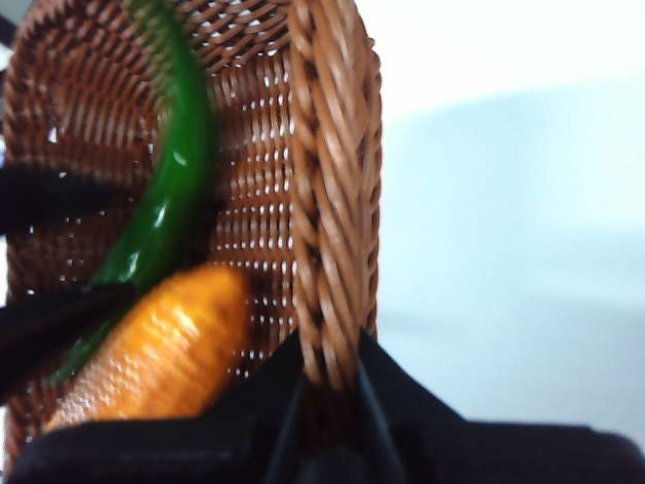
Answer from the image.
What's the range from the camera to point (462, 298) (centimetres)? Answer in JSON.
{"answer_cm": 30.9}
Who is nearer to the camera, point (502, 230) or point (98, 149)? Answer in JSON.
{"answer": "point (98, 149)"}
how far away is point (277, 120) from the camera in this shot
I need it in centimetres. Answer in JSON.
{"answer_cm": 20.9}
